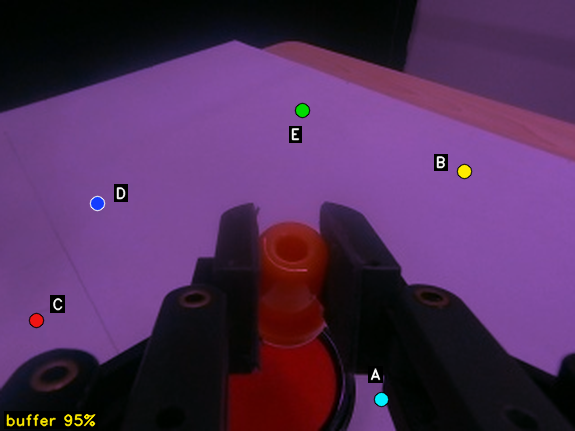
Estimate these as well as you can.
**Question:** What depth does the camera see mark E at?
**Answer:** 349 mm

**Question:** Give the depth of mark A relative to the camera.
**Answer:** 157 mm

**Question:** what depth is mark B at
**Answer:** 273 mm

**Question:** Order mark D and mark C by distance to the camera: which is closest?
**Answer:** Mark C

